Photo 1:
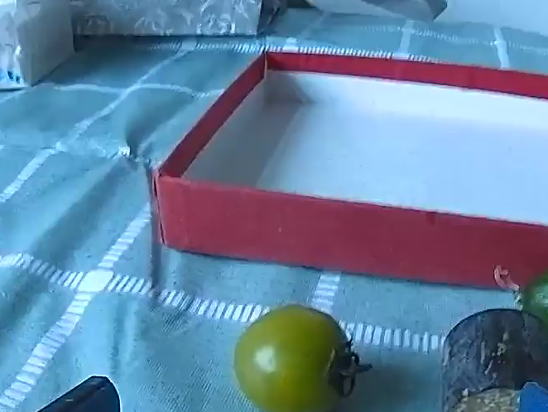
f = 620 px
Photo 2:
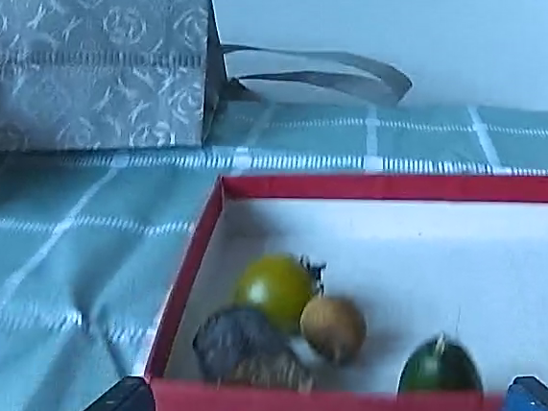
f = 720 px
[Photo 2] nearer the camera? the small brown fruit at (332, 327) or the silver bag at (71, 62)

small brown fruit

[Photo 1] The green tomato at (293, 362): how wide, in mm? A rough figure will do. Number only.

35

